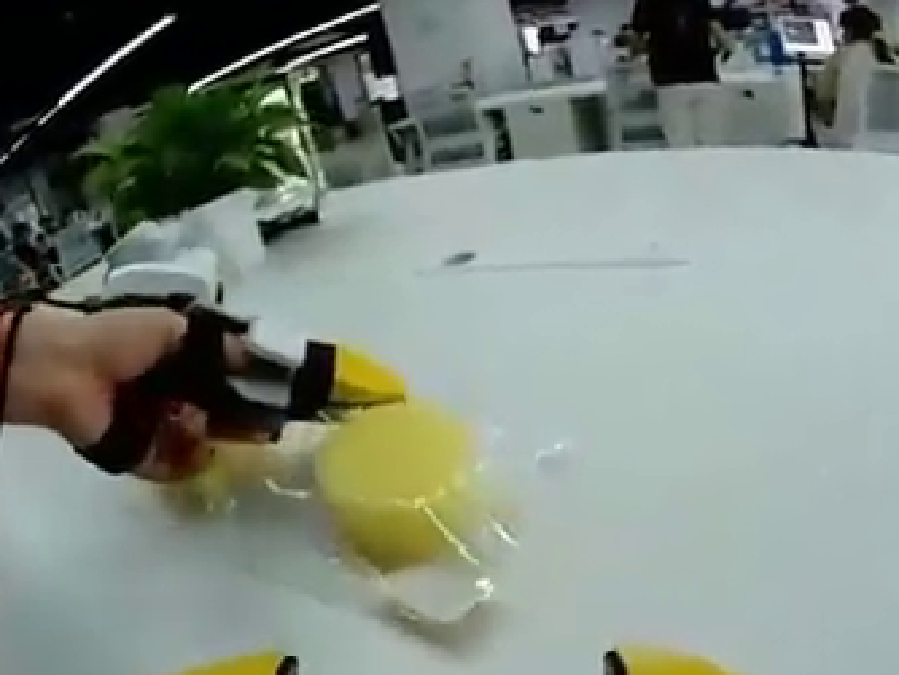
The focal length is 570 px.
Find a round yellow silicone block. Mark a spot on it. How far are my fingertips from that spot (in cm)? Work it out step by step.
Where the fingertips would meet: at (498, 642), depth ≈ 12.8 cm
Round yellow silicone block: at (397, 471), depth ≈ 26.9 cm
Forward = object depth - fingertip depth = 26.9 - 12.8 = 14.1 cm
Right of the fingertips ≈ -3.7 cm
Down from the fingertips ≈ -2.6 cm
Total distance = √(forward² + right² + down²) = √(14.1² + (-3.7)² + (-2.6)²) = 14.8 cm
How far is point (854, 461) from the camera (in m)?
0.241
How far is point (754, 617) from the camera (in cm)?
19.4
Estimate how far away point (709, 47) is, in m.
2.127
